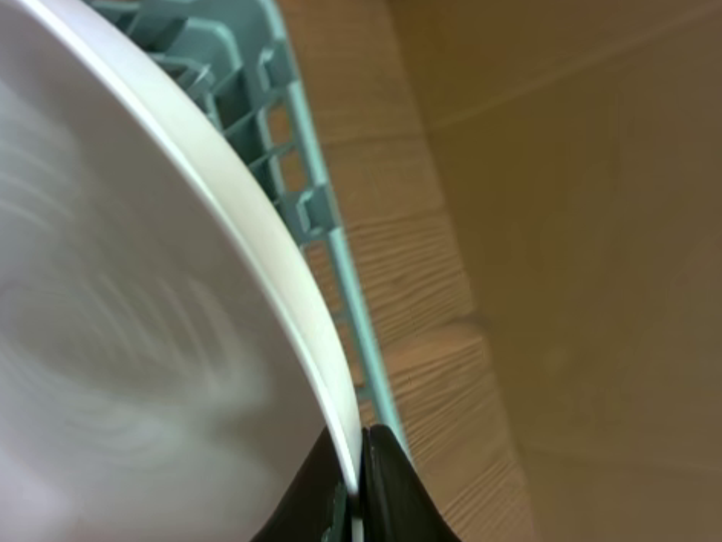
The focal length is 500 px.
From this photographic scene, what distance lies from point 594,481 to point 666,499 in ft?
0.209

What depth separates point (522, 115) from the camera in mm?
484

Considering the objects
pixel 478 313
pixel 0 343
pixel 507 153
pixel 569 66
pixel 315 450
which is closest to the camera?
pixel 315 450

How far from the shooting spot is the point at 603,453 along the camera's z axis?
19.46 inches

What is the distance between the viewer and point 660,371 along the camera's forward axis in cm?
44.5

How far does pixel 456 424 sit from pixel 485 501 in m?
0.087

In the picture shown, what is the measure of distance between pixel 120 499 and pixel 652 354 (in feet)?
1.474

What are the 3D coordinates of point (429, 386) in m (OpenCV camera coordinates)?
(0.066, 0.112, 0.485)

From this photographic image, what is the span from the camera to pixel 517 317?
52.8 cm

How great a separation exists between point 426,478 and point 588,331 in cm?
20.9

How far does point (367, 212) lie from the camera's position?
473 mm

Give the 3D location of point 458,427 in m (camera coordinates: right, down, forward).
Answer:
(0.098, 0.159, 0.504)

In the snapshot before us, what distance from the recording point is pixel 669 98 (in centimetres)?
40.2

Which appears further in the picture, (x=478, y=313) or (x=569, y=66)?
(x=478, y=313)

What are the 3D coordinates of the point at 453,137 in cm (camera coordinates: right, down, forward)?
(10.0, -14.5, 53.7)

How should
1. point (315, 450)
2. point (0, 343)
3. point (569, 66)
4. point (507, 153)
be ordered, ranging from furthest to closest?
point (507, 153), point (569, 66), point (0, 343), point (315, 450)

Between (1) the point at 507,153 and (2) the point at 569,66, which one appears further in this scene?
(1) the point at 507,153

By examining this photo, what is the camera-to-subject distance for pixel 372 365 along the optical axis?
30.6 centimetres

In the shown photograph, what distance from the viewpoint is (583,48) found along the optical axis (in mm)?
437

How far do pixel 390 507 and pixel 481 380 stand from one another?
1.658 ft

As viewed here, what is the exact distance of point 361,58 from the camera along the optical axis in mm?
507

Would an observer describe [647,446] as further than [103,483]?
Yes

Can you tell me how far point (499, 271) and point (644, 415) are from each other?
19.0 cm
